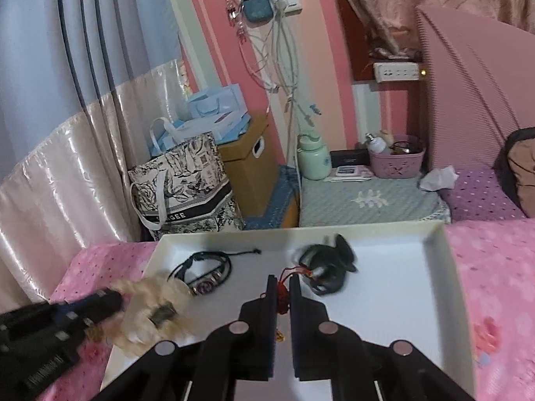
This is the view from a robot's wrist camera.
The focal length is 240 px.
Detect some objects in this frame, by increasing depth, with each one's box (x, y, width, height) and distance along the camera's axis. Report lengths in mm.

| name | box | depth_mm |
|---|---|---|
| black white tote bag | [128, 133, 115, 107] | 526 |
| white power strip | [373, 62, 48, 21] | 574 |
| white crumpled tissue | [419, 165, 40, 26] | 621 |
| brown cardboard box | [218, 113, 61, 104] | 701 |
| light blue paper bag | [188, 84, 59, 34] | 706 |
| pink plastic basket | [369, 135, 56, 44] | 710 |

